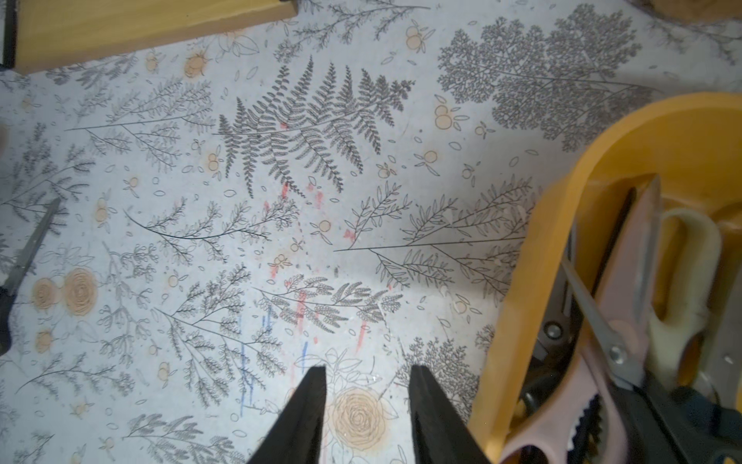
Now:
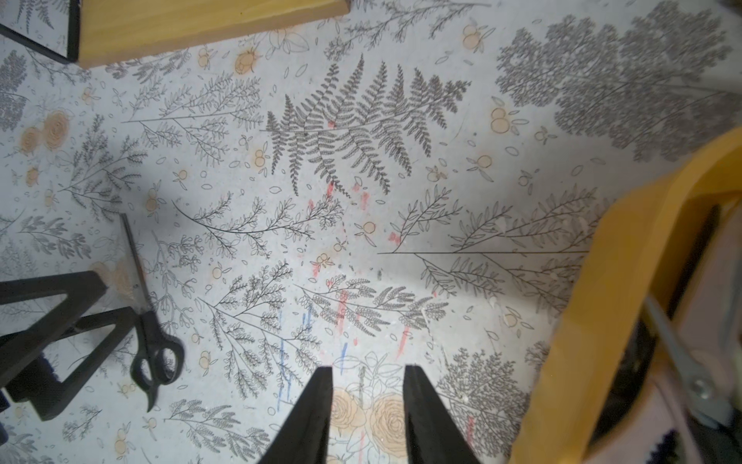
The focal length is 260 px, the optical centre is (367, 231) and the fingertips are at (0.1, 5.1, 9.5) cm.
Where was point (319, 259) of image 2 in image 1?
[276, 260]
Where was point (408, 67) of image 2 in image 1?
[356, 67]
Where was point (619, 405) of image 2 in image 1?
[554, 377]
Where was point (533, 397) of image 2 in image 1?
[481, 378]
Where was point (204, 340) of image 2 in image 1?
[162, 351]
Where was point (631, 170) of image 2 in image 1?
[560, 160]
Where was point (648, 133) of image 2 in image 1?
[573, 125]
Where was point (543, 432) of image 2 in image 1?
[486, 410]
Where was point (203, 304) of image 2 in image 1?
[159, 314]
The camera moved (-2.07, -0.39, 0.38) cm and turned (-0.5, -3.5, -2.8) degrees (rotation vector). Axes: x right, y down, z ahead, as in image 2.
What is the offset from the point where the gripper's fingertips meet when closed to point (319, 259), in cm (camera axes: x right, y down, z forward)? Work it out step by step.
Same point in image 1: (276, 260)
Lens distortion: small
With the camera's turn undone = (276, 260) rotated by (0.5, 3.5, 2.8) degrees = (292, 253)
Parallax in x = 292 - 319 = -27 px
Pixels from centre = 292 - 367 = -75 px
Depth = (focal length * move right - pixels from centre * move ahead) / parallax = (260 * (-2.07) - (-75) * 0.38) / (-27) = (-538.2 - (-28.5)) / (-27) = -509.7 / (-27) = 18.9 cm
Right of the camera = (x - centre x) * depth / focal length = (319 - 367) * 18.9 / 260 = -3.5 cm
Down from the camera = (y - centre y) * depth / focal length = (259 - 231) * 18.9 / 260 = 2.0 cm
From the fingertips = (right, down, depth) - fingertips = (-3.5, 2.0, 18.9) - (0.1, 5.1, 9.5) = (-3.6, -3.1, 9.4) cm
If I closed now, would that point be between the fingertips? no
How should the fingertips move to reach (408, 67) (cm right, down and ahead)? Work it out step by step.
Same point in image 1: (356, 67)
Lens distortion: small
With the camera's turn undone = (356, 67) rotated by (0.5, 3.5, 2.8) degrees = (380, 64)
Parallax in x = 380 - 408 = -28 px
Pixels from centre = 380 - 367 = 13 px
Depth = (focal length * move right - pixels from centre * move ahead) / parallax = (260 * (-2.07) - 13 * 0.38) / (-28) = (-538.2 - 4.94) / (-28) = -543.14 / (-28) = 19.4 cm
Right of the camera: about 3.1 cm
Down from the camera: about -11.5 cm
From the fingertips = (right, down, depth) - fingertips = (3.1, -11.5, 19.4) - (0.1, 5.1, 9.5) = (3.0, -16.6, 9.9) cm
If I closed now, would that point be between the fingertips? no
